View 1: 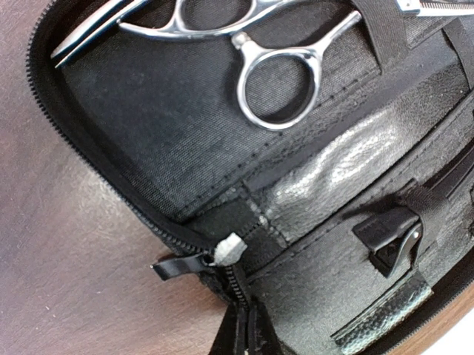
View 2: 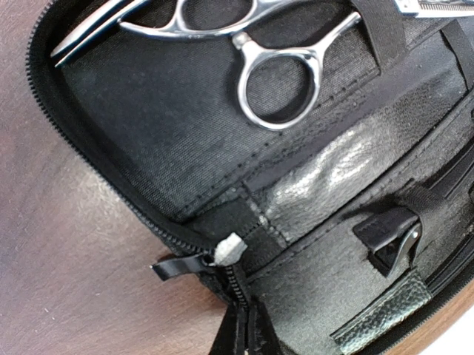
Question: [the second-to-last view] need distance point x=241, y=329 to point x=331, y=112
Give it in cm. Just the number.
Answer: 7.8

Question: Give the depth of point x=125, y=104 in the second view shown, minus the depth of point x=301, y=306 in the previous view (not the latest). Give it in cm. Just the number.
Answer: -2.6

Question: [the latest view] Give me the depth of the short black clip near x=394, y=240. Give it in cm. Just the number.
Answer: 7.9

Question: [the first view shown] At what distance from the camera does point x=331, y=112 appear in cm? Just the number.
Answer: 7.6

